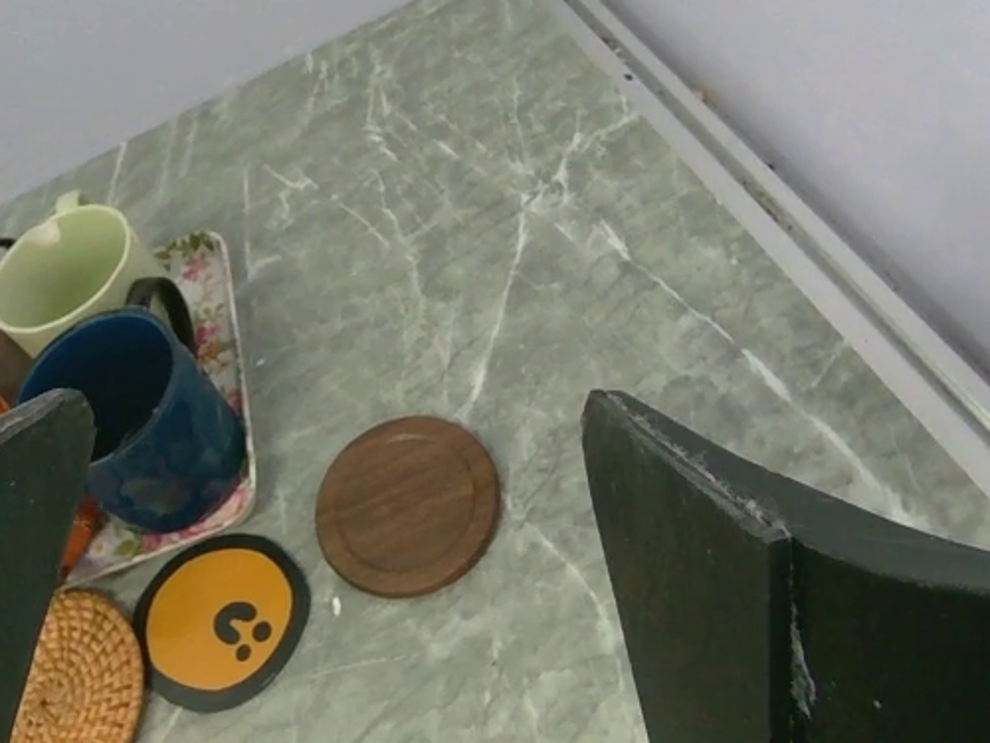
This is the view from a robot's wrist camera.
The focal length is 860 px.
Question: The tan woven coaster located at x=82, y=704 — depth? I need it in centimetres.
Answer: 39.7 centimetres.

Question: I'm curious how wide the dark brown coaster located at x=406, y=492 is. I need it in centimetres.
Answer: 8.9 centimetres.

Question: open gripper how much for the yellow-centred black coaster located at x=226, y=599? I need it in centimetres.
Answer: 8.5 centimetres.

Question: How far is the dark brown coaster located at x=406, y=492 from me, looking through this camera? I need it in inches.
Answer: 16.1 inches.

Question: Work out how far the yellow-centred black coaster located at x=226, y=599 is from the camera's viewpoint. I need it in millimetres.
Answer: 409 millimetres.

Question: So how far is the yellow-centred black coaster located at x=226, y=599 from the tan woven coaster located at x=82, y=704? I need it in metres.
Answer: 0.080 metres.

